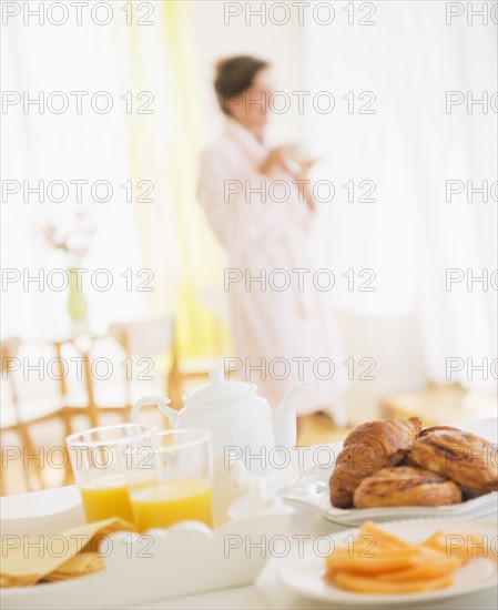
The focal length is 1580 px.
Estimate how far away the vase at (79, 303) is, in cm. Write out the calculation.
Edge pixels: (73, 268), (80, 331)
Actual size ≈ 19.0 cm
Apparent size = √((80 - 73)² + (331 - 268)²) = 63 px
Distance from the camera = focal length × actual size / apparent size = 1580 × 19.0 / 63 = 476.5 cm
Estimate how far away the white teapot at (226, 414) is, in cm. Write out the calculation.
Edge pixels: (133, 405), (297, 438)
Actual size ≈ 15.5 cm
Apparent size = √((297 - 133)² + (438 - 405)²) = 167 px
Distance from the camera = focal length × actual size / apparent size = 1580 × 15.5 / 167 = 146.6 cm
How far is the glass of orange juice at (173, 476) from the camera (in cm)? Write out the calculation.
Edge pixels: (168, 429), (168, 527)
Actual size ≈ 8.2 cm
Apparent size = 527 - 429 = 98 px
Distance from the camera = focal length × actual size / apparent size = 1580 × 8.2 / 98 = 132.2 cm
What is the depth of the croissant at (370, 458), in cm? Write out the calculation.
Edge pixels: (330, 503), (418, 418)
Actual size ≈ 10.9 cm
Apparent size = √((418 - 330)² + (503 - 418)²) = 122 px
Distance from the camera = focal length × actual size / apparent size = 1580 × 10.9 / 122 = 141.2 cm
